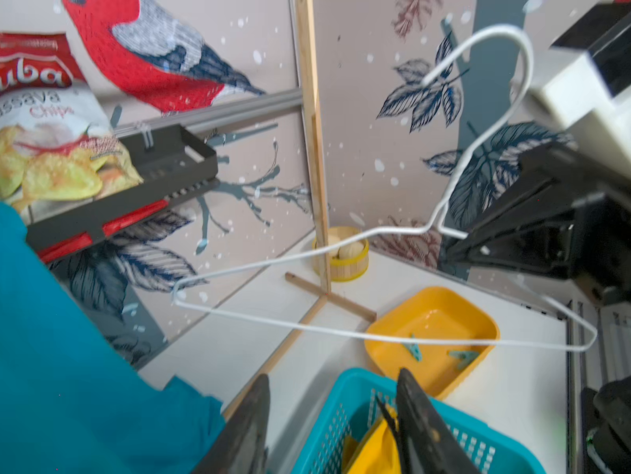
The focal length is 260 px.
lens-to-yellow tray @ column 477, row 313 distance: 52.6cm
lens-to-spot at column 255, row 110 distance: 63.1cm
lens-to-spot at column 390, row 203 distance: 78.6cm
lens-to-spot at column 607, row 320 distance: 54.0cm
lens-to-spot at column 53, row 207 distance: 33.3cm
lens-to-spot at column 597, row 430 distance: 37.6cm
